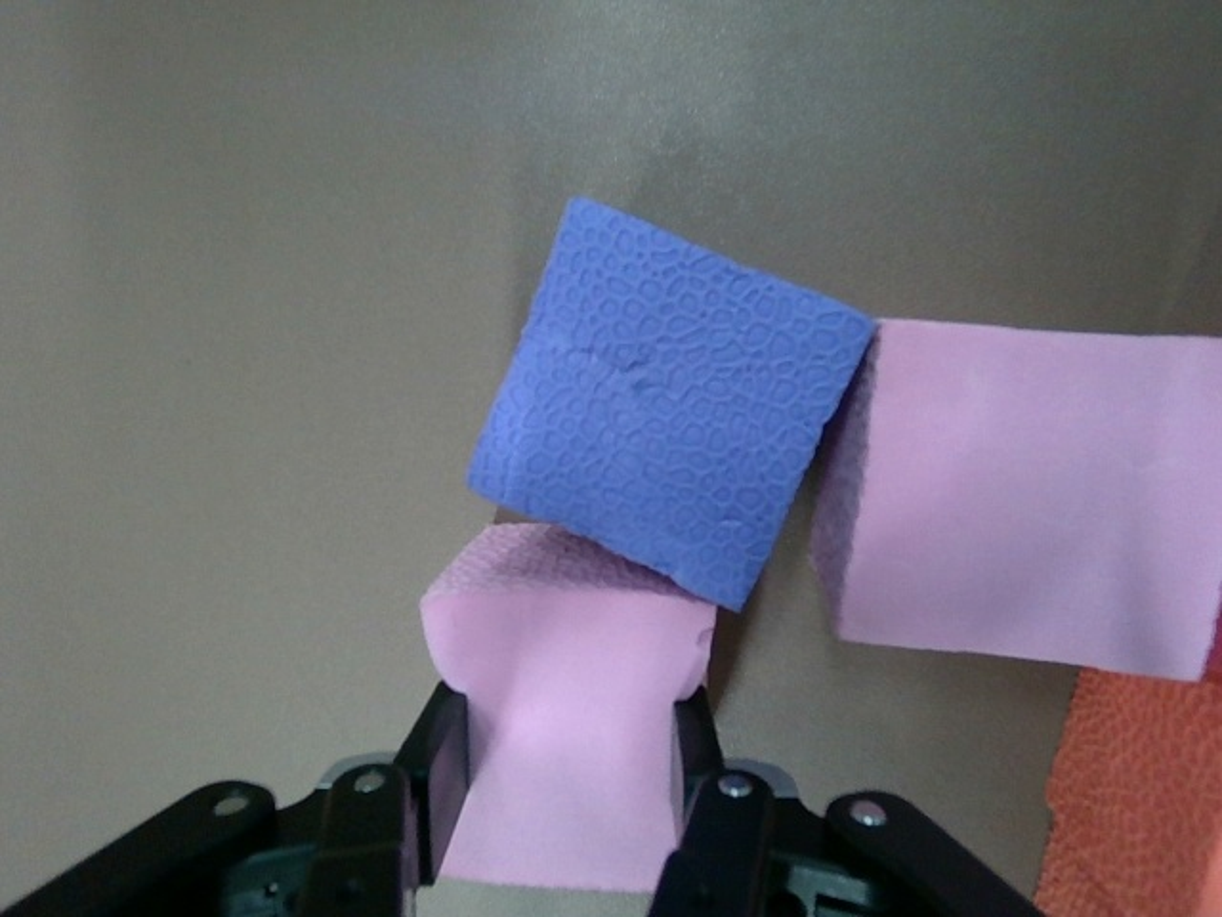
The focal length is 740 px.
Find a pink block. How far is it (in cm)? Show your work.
Position in the image: (1020, 497)
Edges: (1011, 653), (1030, 331)
Size in pixels = sqrt((1030 - 1011)**2 + (653 - 331)**2) = 323 px
Physical size ~ 5.6 cm
Distance from the camera = focal length * physical size / size in pixels = 740 * 5.6 / 323 = 12.8 cm
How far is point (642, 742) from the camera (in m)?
0.144
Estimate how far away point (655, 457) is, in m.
0.137
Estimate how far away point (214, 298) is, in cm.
20.8
